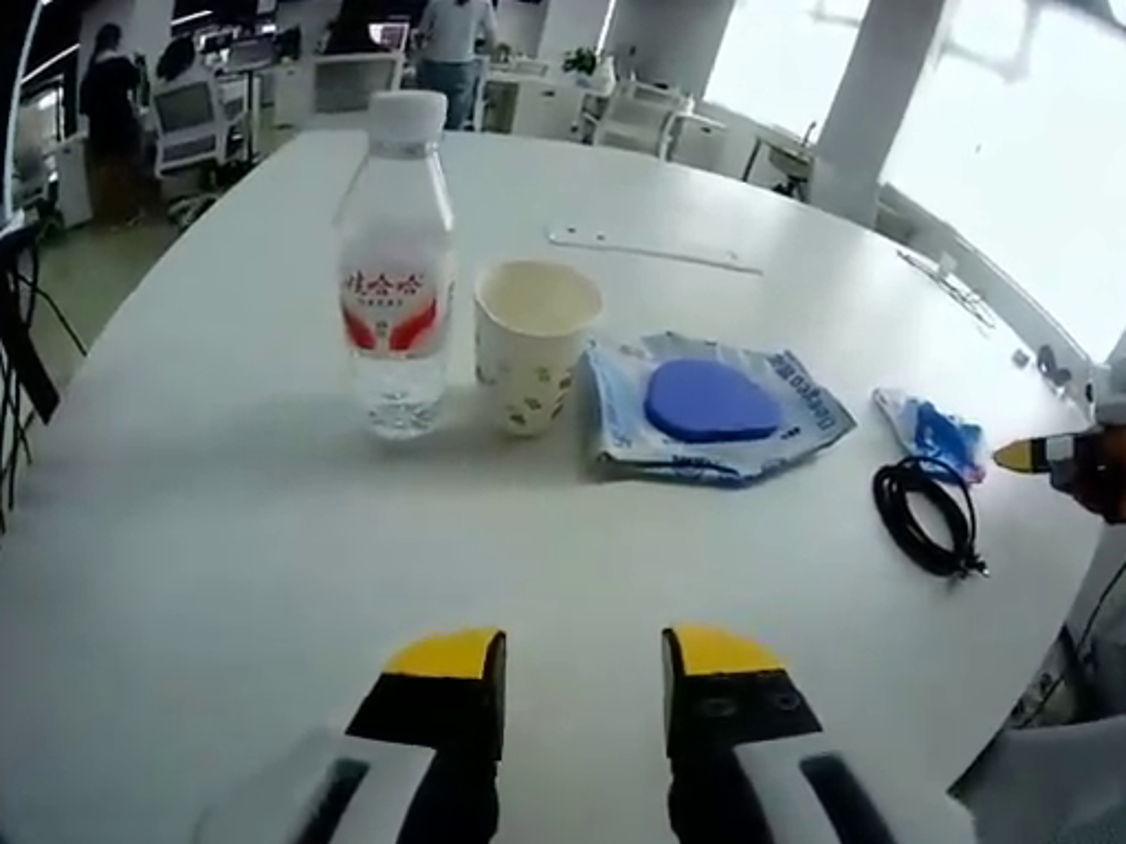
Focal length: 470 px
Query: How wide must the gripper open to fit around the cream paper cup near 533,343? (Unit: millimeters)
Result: 53 millimeters, roughly.
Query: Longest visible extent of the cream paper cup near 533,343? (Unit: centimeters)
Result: 9.7 centimeters or so.
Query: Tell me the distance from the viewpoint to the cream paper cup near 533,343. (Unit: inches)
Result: Approximately 8.1 inches.
